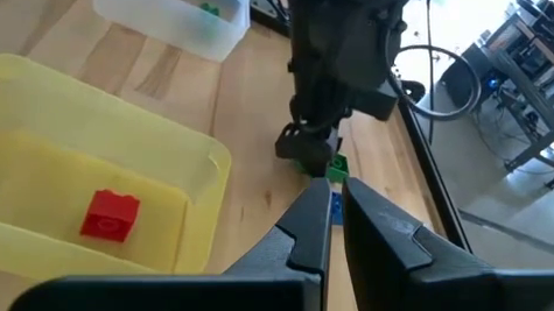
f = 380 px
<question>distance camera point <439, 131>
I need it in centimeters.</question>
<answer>282 cm</answer>
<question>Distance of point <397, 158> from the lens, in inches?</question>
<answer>23 in</answer>
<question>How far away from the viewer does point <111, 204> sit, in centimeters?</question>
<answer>29 cm</answer>
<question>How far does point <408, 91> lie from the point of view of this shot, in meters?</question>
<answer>0.74 m</answer>
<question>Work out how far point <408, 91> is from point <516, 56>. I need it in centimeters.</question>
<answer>350 cm</answer>
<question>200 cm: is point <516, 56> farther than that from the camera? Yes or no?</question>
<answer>Yes</answer>
